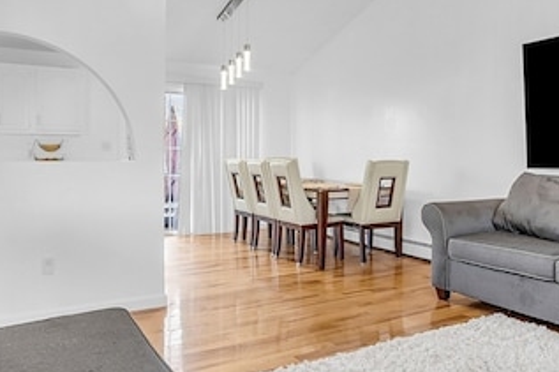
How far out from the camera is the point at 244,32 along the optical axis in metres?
6.15

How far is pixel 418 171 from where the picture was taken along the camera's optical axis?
534 cm

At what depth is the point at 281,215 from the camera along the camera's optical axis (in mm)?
5298

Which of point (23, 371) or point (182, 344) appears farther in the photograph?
point (182, 344)

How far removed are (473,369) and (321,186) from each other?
10.1ft

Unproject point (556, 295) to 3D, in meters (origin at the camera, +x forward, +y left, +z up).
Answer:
(2.91, -1.63, -0.63)

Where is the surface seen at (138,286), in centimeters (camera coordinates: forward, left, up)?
(374, 98, -70)

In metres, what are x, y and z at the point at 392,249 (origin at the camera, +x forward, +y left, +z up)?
(5.70, -1.29, -0.70)

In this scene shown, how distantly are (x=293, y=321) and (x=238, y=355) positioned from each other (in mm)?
598

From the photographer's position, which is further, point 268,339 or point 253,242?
point 253,242

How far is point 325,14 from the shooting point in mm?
6075

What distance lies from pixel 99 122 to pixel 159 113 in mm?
2970

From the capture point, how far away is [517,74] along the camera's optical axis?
4.27 m

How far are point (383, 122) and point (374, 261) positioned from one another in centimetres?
169

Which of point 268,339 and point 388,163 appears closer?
point 268,339

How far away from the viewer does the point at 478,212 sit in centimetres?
377

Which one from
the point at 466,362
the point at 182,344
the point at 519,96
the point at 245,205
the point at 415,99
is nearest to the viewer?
the point at 466,362

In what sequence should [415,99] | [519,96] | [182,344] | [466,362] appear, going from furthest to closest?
[415,99]
[519,96]
[182,344]
[466,362]

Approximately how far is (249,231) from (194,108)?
1872mm

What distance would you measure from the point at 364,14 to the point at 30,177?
426 cm

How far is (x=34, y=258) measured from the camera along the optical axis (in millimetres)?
3419

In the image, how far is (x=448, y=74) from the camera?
492 cm

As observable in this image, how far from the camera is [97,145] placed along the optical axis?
251 inches
